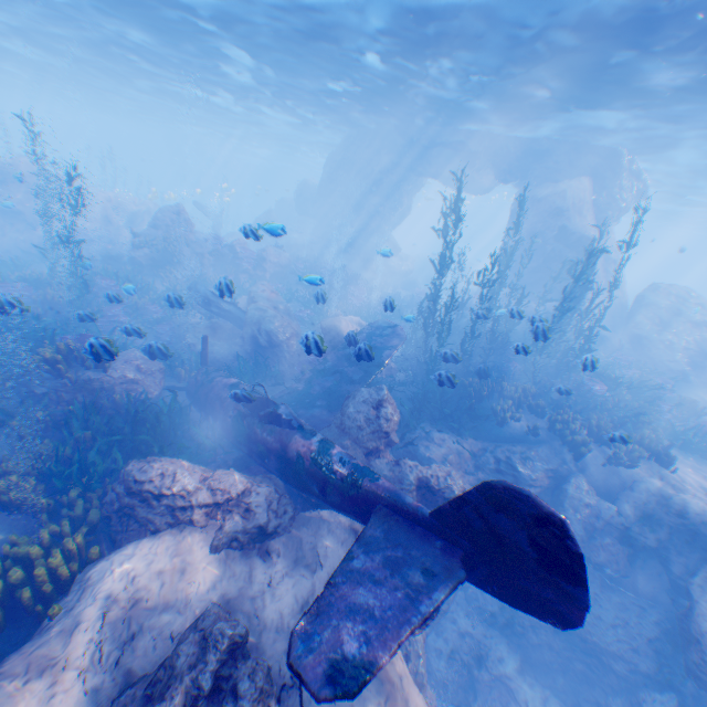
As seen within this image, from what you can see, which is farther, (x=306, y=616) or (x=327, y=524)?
(x=327, y=524)

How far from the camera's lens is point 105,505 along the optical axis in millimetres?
6555

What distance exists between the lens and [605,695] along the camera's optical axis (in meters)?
9.76

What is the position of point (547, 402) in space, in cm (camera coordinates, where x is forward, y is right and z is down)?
(1351, 741, 188)

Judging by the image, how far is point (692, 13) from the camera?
950cm

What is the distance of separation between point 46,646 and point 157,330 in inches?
545

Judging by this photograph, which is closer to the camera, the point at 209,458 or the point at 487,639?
the point at 209,458

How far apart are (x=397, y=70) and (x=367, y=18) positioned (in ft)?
14.5

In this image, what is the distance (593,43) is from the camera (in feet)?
38.3

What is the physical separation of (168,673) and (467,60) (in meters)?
19.9

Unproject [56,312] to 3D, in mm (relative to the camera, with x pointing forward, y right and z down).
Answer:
(14969, -12560, -1754)

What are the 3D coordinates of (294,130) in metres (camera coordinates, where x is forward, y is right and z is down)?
(36.34, -6.08, -22.89)

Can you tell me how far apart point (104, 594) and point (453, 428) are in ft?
32.4

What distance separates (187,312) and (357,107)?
18.0 m

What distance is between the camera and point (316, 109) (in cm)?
2659

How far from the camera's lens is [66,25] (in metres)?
19.4

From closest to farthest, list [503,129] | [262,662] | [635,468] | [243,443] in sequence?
[262,662], [243,443], [635,468], [503,129]

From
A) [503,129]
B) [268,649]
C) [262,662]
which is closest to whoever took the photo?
[262,662]

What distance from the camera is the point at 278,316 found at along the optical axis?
14414mm

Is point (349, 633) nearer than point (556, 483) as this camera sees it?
Yes

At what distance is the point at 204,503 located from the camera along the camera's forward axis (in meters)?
6.33

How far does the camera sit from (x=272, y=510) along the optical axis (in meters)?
6.74

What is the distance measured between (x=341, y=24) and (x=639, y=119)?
1463 centimetres
